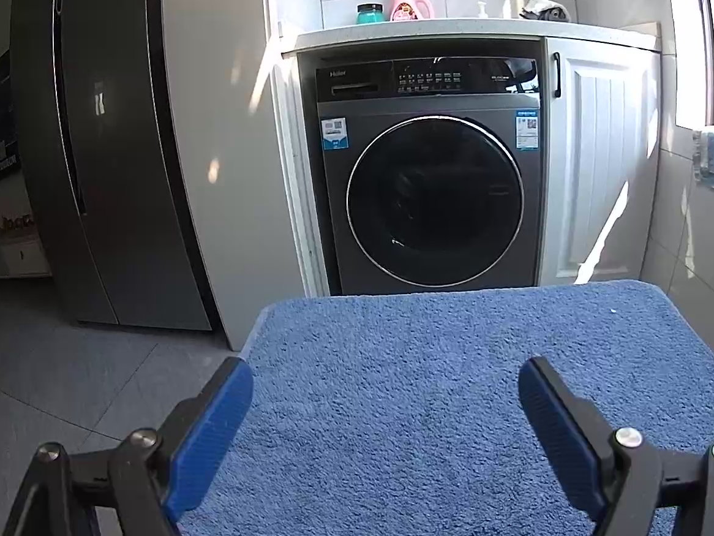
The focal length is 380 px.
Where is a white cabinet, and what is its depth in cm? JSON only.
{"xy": [600, 162], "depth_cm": 94.2}
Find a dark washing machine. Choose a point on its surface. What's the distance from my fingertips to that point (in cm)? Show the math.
Where the fingertips would meet: pixel (385, 354), depth ~ 13.1 cm
Dark washing machine: pixel (435, 187), depth ~ 96.2 cm
Forward = object depth - fingertip depth = 96.2 - 13.1 = 83.1 cm
Right of the fingertips ~ 12.7 cm
Down from the fingertips ~ -21.4 cm
Straight-line distance = sqrt(forward**2 + right**2 + down**2) = sqrt(83.1**2 + 12.7**2 + (-21.4)**2) = 86.7 cm
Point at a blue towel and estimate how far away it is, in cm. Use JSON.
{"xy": [453, 426], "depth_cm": 31.3}
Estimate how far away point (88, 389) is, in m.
0.992
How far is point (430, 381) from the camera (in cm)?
37.1
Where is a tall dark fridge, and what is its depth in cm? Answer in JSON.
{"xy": [104, 138], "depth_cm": 93.8}
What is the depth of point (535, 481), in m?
0.246
